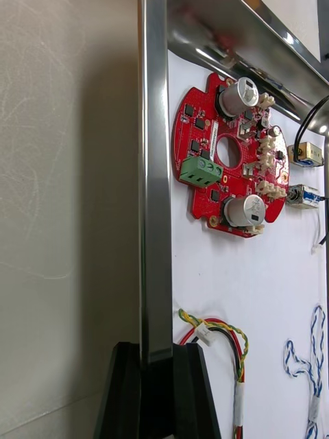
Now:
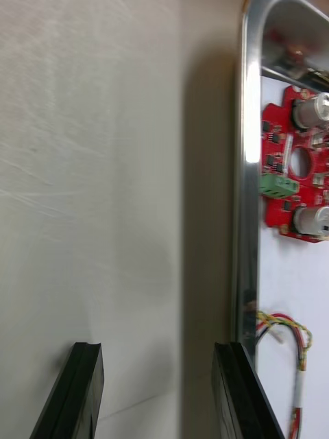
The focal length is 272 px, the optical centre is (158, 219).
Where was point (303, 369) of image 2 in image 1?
[241, 380]
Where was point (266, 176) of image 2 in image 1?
[189, 160]
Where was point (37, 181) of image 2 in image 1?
out of view
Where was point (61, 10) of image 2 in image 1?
out of view
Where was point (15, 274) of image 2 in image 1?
out of view
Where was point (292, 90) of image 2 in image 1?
[217, 77]
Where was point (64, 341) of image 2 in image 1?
out of view
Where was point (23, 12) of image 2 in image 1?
out of view
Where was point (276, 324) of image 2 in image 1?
[210, 329]
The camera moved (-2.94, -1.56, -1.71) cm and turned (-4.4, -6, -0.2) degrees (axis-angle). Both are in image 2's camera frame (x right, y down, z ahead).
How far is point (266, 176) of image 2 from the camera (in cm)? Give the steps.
Match in image 1: (189, 160)
Lens distortion: small
Without the rotation = (189, 160) rotated by (4.4, 6, 0.2) degrees = (220, 137)
Disparity in x = 220 − 266 = -46 px
Pixels from centre = 220 − 158 = 62 px
Depth = (focal length × move right − pixels from centre × move ahead) / disparity = (272 × (-2.94) − 62 × (-1.71)) / (-46) = (-799.68 − (-106.02)) / (-46) = -693.66 / (-46) = 15.1 cm
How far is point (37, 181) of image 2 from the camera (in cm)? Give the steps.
Match in image 1: out of view, so can't triangulate
Depth by eye ≈ 9.3 cm
